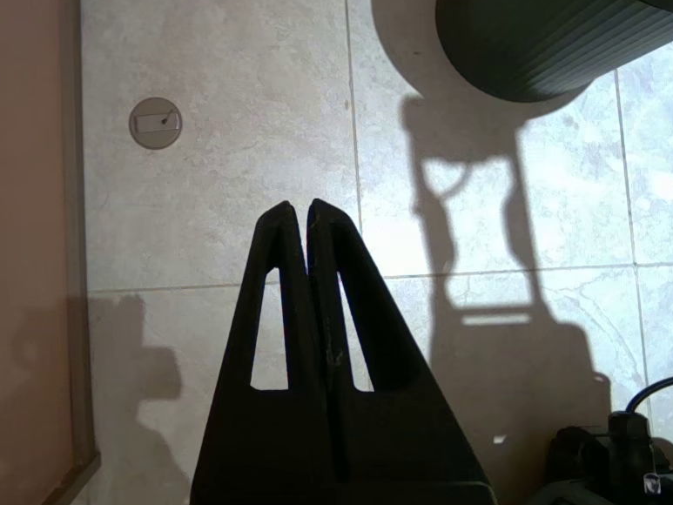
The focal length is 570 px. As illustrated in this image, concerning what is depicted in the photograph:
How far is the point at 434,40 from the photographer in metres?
0.67

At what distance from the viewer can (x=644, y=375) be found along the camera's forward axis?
68.0 centimetres

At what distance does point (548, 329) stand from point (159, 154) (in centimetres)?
46.9

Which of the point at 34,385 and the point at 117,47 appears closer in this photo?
the point at 34,385

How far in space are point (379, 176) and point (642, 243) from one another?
0.995ft

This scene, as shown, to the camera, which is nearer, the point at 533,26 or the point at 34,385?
the point at 34,385

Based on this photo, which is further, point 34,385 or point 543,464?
point 543,464

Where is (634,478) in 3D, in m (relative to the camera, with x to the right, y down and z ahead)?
(0.215, 0.167, 0.458)

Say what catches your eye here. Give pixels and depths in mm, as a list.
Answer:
- bin [528,22]: 521 mm

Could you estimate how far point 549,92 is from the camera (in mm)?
654

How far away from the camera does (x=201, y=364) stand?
0.61m

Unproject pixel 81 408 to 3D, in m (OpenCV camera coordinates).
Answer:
(-0.261, 0.160, 0.546)

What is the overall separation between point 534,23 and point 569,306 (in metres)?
0.31

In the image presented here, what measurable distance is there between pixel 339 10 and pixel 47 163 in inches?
14.59

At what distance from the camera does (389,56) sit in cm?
66.2

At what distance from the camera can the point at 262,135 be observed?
630 mm

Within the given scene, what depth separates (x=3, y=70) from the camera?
403 millimetres

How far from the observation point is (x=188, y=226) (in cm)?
60.8
